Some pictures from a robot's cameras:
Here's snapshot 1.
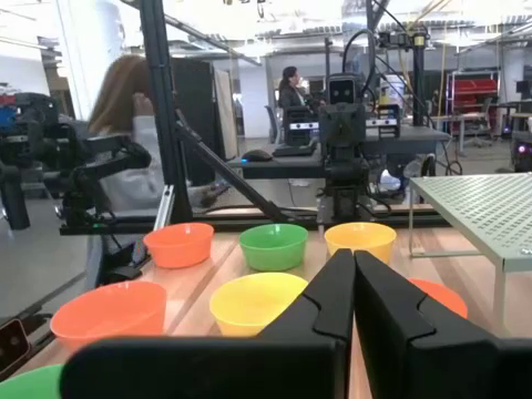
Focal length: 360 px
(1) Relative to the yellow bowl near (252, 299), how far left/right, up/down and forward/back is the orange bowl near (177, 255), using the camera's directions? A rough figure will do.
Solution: 15cm to the left, 3cm up and 15cm forward.
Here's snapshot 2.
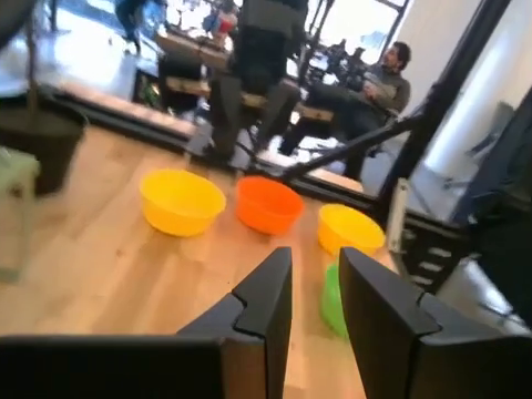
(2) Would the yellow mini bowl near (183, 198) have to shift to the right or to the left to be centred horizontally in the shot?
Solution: Right.
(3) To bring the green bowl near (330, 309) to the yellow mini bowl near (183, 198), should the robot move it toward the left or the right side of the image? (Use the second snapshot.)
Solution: Left.
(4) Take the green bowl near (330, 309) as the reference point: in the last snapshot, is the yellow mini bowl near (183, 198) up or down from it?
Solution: Up.
